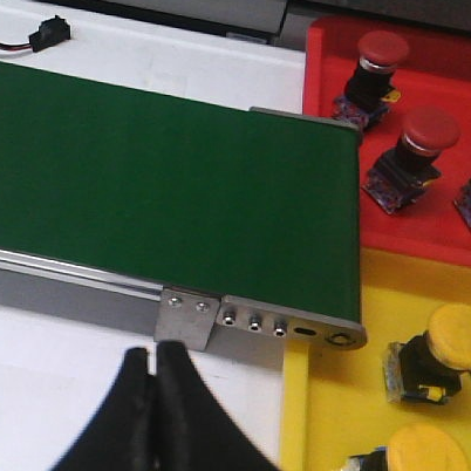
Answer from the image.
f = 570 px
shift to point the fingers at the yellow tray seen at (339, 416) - right 4.4 inches / down 6.1 inches
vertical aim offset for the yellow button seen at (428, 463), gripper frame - down 4.7 inches
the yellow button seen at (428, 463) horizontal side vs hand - right
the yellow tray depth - 13.7 inches
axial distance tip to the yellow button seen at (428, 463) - 4.3 inches
